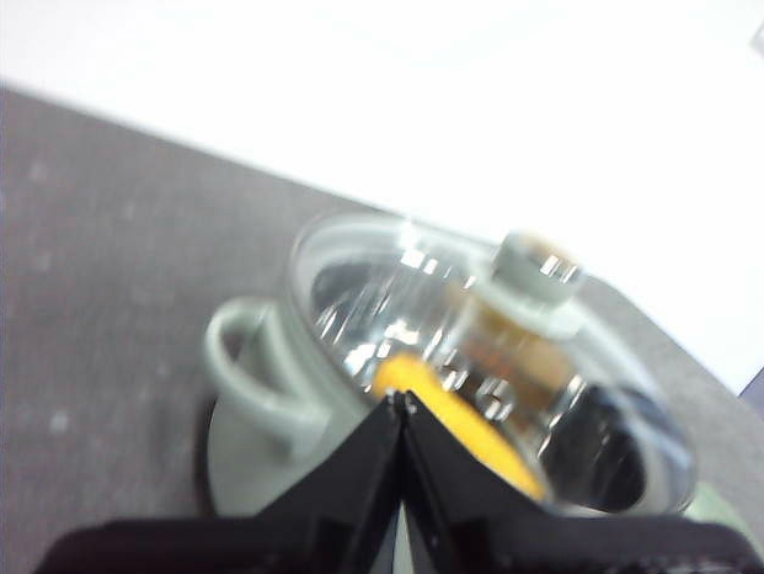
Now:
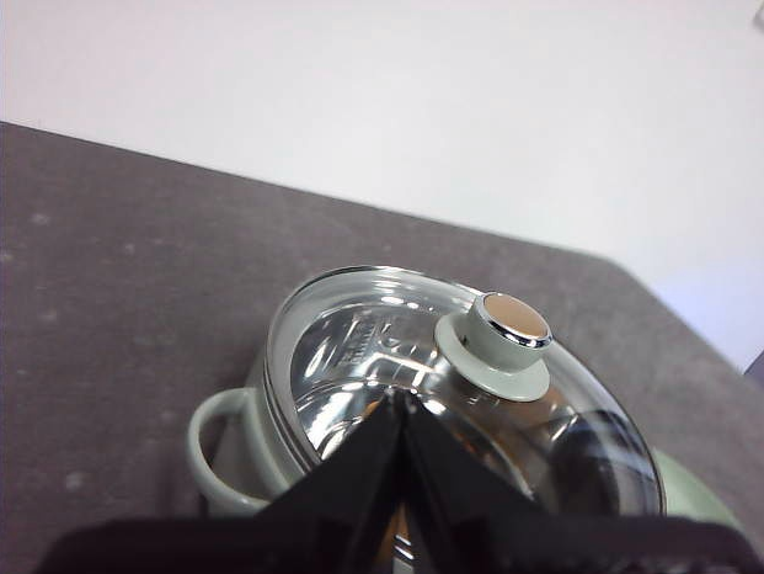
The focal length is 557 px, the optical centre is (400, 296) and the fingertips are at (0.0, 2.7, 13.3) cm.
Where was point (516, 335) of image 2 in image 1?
[548, 268]
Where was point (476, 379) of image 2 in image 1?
[506, 310]
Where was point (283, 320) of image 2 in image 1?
[303, 252]
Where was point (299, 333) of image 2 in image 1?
[318, 269]
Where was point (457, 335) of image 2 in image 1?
[485, 272]
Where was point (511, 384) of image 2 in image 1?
[541, 317]
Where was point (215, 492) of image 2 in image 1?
[236, 394]
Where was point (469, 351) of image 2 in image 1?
[500, 282]
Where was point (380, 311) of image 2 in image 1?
[396, 274]
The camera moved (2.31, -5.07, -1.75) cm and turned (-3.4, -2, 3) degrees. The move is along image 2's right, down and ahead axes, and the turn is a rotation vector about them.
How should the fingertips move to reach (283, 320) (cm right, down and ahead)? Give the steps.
Same point in image 1: (303, 252)
Lens distortion: small
With the camera's turn undone = (303, 252) rotated by (3.4, 2, -3) degrees = (319, 224)
Disparity in y = 224 − 320 = -96 px
Pixels from centre = 224 − 296 = -72 px
Depth = (focal length × move down − pixels from centre × move ahead) / disparity = (557 × (-5.07) − (-72) × (-1.75)) / (-96) = (-2823.99 − 126) / (-96) = -2949.99 / (-96) = 30.7 cm
Right of the camera = (x − centre x) × depth / focal length = (283 − 400) × 30.7 / 557 = -6.4 cm
Down from the camera = (y − centre y) × depth / focal length = (320 − 296) × 30.7 / 557 = 1.3 cm
From the fingertips = (right, down, depth) − fingertips = (-6.4, 1.3, 30.7) − (0.0, 2.7, 13.3) = (-6.4, -1.4, 17.4) cm
Is that point where the fingertips would close? no
